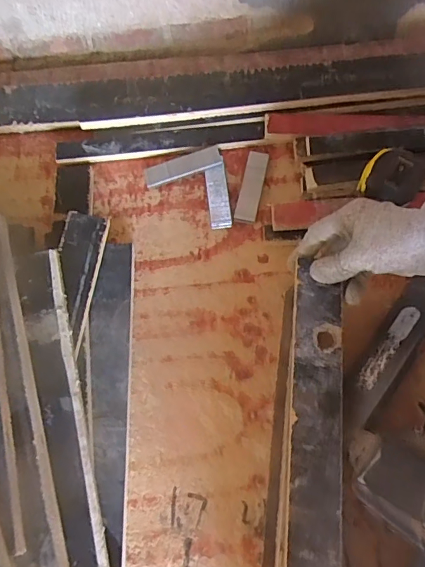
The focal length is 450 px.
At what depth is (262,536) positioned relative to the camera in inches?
18.08

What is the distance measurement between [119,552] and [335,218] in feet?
1.27

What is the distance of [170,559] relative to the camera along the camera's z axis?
0.45m

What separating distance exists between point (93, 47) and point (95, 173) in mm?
221

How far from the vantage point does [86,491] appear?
43.0 cm

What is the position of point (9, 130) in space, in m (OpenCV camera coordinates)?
(-0.275, -0.207, 0.611)

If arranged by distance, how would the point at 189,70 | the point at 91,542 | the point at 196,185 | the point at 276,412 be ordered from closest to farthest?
1. the point at 91,542
2. the point at 276,412
3. the point at 196,185
4. the point at 189,70

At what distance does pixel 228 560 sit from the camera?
1.482 feet

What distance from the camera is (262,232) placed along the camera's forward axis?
559 mm

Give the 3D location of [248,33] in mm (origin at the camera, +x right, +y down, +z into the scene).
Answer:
(53, -371, 670)

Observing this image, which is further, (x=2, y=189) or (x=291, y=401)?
(x=2, y=189)

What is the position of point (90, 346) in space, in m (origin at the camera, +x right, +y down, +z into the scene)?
(-0.134, 0.070, 0.497)

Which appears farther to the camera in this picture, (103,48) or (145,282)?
(103,48)

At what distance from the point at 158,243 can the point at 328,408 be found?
0.28 metres

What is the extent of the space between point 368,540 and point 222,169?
45.0 centimetres

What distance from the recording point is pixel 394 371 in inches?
18.04

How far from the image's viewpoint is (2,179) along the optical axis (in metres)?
0.60

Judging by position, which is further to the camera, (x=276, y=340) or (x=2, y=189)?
(x=2, y=189)

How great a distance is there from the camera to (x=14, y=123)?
609 millimetres

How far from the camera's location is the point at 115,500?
1.506ft

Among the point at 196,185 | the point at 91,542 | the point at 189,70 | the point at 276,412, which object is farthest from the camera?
the point at 189,70

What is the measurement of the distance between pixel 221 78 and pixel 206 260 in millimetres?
266

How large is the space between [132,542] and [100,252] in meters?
0.31
